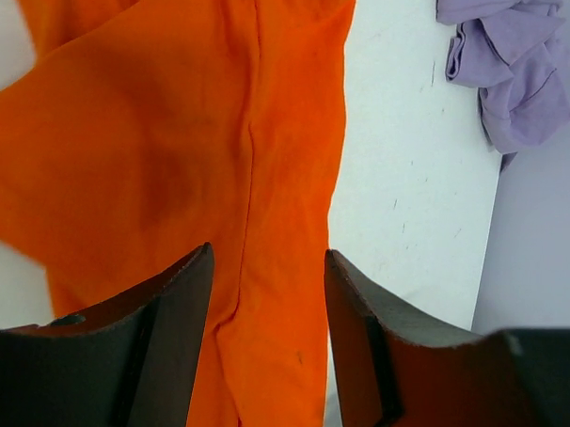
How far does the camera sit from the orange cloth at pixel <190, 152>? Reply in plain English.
Maybe 20.1 centimetres.

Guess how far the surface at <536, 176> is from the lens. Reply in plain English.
It's roughly 59.0 centimetres from the lens.

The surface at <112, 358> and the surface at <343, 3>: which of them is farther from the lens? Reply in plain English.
Farther: the surface at <343, 3>

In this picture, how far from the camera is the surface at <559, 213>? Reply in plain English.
Approximately 57.6 centimetres.

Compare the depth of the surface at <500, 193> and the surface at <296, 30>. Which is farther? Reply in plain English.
The surface at <500, 193> sits farther back.

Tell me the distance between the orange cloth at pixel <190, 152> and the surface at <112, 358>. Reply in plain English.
roughly 15.0 centimetres

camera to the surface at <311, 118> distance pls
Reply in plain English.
26.2 centimetres or so.

